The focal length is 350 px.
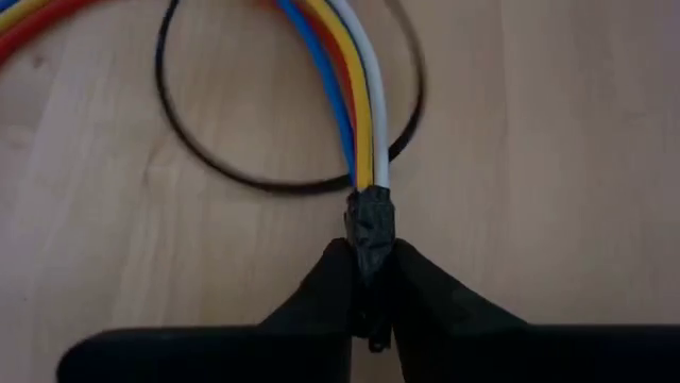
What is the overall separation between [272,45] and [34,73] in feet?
0.30

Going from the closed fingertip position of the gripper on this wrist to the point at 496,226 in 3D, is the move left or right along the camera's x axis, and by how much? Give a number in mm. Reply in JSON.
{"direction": "right", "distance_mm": 42}

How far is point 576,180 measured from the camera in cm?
12.0

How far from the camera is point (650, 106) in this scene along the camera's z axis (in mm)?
128

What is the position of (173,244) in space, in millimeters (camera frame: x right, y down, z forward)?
(-56, 16, 113)

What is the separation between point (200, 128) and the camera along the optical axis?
12.4 centimetres

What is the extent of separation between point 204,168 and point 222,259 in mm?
33

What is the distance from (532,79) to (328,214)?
94 millimetres

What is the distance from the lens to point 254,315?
0.11 metres

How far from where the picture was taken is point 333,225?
0.12 metres

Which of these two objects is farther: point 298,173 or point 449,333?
point 298,173

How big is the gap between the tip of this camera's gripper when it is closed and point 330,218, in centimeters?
1.9

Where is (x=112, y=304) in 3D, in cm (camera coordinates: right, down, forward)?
(-7.3, 3.5, 10.7)

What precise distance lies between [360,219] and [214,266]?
0.168 ft

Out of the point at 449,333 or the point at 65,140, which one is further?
the point at 65,140

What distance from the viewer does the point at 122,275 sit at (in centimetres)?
11.0

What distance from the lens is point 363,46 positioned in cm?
11.5

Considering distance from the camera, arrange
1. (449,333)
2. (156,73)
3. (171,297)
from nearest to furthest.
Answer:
1. (449,333)
2. (171,297)
3. (156,73)

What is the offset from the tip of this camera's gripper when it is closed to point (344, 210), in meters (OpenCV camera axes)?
(-0.009, -0.014, 0.007)

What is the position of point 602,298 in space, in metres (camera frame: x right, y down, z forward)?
(0.083, 0.033, 0.109)

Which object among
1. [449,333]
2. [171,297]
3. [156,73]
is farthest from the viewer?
[156,73]

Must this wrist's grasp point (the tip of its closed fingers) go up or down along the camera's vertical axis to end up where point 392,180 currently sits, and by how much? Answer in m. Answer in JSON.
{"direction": "up", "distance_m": 0.024}

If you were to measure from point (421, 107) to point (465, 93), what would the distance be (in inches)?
0.73

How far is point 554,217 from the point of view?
0.381ft

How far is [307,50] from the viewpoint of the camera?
0.437ft

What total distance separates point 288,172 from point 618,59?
0.446 feet
